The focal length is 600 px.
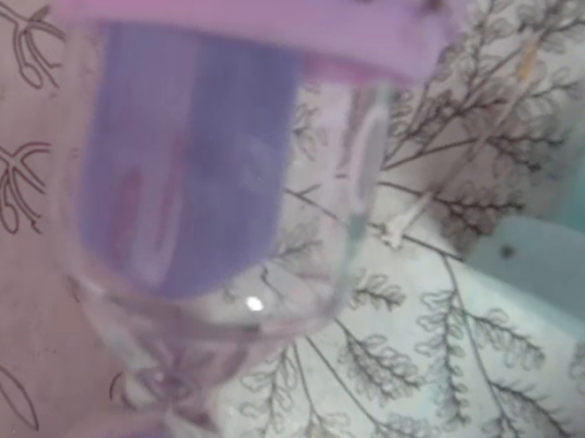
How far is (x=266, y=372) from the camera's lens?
0.112 metres

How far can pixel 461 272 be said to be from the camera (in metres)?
0.121

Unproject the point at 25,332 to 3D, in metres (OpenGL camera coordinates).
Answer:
(-0.045, -0.019, -0.095)

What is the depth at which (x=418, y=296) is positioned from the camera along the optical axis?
0.119m

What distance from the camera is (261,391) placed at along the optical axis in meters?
0.112

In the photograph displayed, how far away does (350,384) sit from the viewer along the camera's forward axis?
0.388ft

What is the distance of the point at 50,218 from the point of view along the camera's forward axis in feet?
0.303

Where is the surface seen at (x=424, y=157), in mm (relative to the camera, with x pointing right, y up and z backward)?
(21, 10, -114)

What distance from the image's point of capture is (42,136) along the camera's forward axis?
8.9 centimetres

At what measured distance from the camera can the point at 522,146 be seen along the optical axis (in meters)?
0.120

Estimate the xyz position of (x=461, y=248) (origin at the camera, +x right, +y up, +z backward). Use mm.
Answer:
(28, -4, -120)

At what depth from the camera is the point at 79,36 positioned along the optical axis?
0.087 m
